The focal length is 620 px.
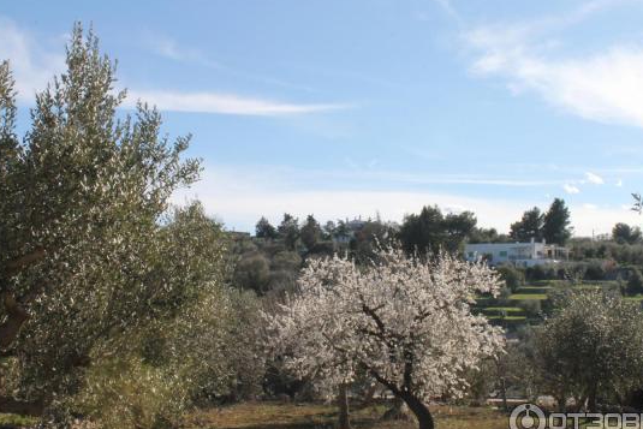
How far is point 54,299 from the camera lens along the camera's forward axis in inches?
304

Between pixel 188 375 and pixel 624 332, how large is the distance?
1413 centimetres

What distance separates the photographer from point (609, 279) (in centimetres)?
6413

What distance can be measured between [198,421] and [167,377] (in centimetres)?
1253

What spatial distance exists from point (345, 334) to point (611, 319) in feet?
31.3

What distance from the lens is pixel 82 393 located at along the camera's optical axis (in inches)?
324

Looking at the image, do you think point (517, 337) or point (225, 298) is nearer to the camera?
point (225, 298)

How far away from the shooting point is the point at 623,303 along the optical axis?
22267 millimetres

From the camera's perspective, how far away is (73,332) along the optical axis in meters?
7.94

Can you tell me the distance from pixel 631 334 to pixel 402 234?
107ft

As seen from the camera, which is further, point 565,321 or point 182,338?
point 565,321

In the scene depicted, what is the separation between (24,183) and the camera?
7.48 metres

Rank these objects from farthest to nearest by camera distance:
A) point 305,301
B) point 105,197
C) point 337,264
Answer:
point 305,301
point 337,264
point 105,197

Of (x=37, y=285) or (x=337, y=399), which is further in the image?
(x=337, y=399)

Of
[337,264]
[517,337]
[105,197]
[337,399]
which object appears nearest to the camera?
[105,197]

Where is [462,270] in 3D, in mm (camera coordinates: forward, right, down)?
(18195, 4170, 1675)

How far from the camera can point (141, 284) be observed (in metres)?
8.56

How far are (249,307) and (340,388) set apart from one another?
12713mm

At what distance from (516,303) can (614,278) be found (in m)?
15.8

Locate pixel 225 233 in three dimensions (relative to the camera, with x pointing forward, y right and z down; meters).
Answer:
(20.35, -3.17, 0.64)

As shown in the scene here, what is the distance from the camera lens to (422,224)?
52787 millimetres

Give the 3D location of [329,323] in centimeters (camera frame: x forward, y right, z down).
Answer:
(1749, 24, 311)

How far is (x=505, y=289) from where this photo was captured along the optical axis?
57.8 m
